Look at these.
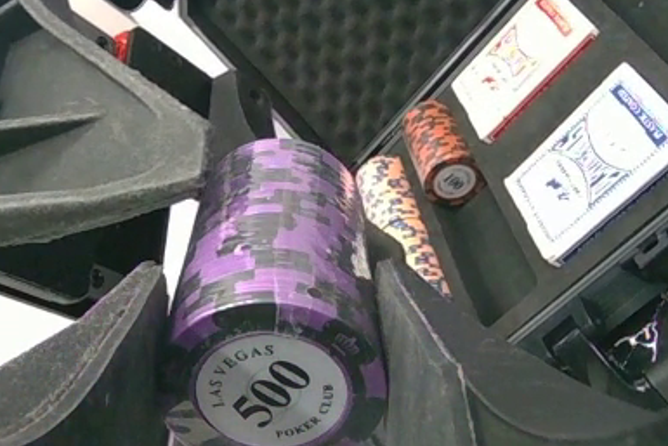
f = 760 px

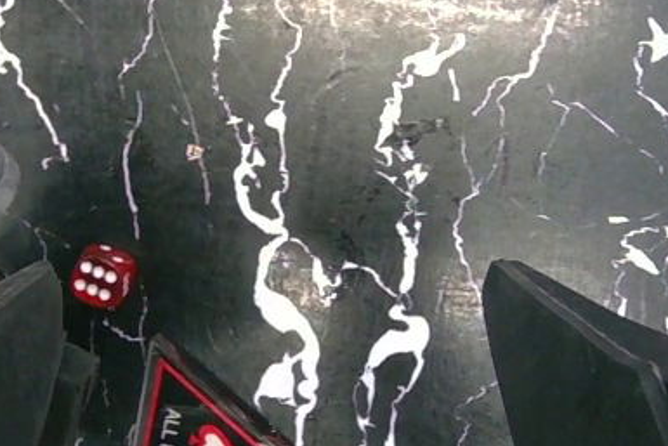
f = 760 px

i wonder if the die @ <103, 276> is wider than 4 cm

no

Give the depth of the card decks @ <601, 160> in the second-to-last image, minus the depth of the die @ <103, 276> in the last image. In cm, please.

10.9 cm

